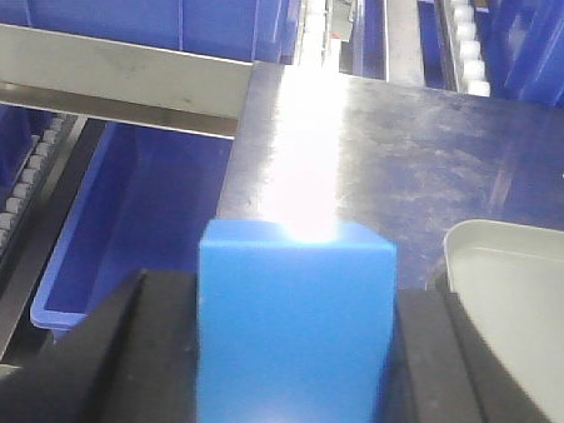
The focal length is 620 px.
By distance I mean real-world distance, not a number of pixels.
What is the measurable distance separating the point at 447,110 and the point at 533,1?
145 mm

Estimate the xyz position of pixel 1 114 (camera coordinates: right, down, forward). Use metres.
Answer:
(-0.442, -0.154, 0.981)

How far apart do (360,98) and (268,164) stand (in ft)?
0.42

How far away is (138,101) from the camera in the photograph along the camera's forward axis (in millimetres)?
611

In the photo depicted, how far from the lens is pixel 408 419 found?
3.38 inches

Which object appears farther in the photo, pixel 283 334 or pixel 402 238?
pixel 402 238

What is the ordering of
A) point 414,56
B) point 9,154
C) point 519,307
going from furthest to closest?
point 9,154 > point 414,56 > point 519,307

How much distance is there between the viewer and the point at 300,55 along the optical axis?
0.64 metres

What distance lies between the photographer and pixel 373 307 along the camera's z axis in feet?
0.33

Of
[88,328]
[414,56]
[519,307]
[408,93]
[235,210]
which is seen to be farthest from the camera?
[414,56]

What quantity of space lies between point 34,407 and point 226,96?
53.6 cm

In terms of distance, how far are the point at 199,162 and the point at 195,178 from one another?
43 mm

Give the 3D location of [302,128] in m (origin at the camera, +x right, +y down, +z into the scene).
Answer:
(0.016, -0.066, 0.491)

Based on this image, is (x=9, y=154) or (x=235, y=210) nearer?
(x=235, y=210)

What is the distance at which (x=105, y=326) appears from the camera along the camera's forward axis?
0.10m

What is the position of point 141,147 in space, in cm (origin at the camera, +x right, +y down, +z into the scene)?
(-25.8, -11.9, 114.0)

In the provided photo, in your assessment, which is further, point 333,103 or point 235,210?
point 333,103

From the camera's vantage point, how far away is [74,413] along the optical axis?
74 mm

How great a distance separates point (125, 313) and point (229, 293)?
0.02 metres

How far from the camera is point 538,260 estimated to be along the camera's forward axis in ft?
1.33

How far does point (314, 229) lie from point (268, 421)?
0.117ft

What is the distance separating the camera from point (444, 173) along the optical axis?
0.47m

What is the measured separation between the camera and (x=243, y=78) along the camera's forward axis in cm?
57.3
